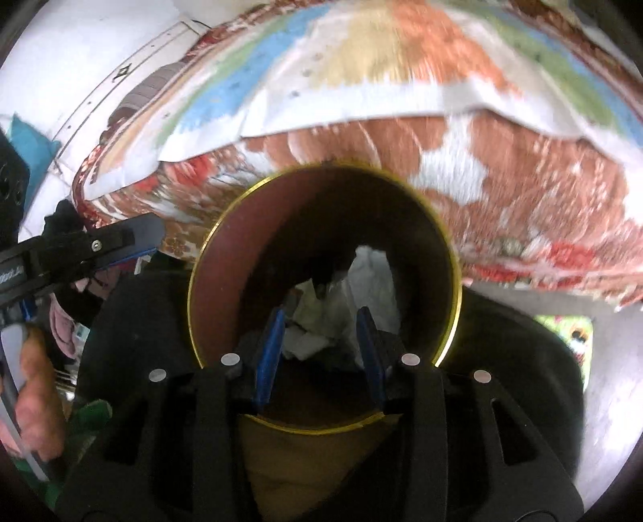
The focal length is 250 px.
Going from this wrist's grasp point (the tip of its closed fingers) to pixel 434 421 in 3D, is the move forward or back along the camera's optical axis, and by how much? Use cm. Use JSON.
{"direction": "back", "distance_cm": 8.0}

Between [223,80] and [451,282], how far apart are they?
0.48 metres

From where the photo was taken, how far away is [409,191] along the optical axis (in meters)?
0.19

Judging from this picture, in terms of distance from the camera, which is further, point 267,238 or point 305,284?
point 305,284

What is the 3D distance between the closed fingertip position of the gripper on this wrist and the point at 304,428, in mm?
90

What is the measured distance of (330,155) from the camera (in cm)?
22.7

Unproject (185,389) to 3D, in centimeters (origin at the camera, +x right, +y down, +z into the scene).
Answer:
(-4.6, 4.6, 6.6)

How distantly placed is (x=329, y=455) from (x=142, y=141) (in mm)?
599

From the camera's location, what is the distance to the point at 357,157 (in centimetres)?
21.6

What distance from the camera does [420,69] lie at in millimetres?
176

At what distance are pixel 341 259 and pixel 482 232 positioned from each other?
0.21 m

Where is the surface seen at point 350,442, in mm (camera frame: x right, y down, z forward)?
(33, 204, 209)

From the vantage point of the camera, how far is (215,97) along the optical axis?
11.99 inches

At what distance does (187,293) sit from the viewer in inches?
10.85

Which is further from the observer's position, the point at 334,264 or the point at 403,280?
the point at 334,264

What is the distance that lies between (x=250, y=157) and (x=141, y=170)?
0.831 ft

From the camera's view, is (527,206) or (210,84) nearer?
(527,206)

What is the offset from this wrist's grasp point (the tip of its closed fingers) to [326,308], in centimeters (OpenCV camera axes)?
(1.0, 4.2, 22.0)

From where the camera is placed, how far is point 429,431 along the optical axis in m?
0.05

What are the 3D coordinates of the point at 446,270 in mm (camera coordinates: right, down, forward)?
(93, 12, 165)

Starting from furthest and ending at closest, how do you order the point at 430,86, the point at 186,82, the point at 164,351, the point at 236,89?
the point at 186,82 → the point at 236,89 → the point at 164,351 → the point at 430,86

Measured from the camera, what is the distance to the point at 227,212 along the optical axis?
25.3 centimetres

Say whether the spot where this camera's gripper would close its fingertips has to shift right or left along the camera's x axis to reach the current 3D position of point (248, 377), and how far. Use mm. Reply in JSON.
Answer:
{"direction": "left", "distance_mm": 26}

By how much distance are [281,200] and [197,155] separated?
0.419 ft

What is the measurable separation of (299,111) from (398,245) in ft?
0.61

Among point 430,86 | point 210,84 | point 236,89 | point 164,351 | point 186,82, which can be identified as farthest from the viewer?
point 186,82

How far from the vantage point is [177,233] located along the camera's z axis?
0.57 metres
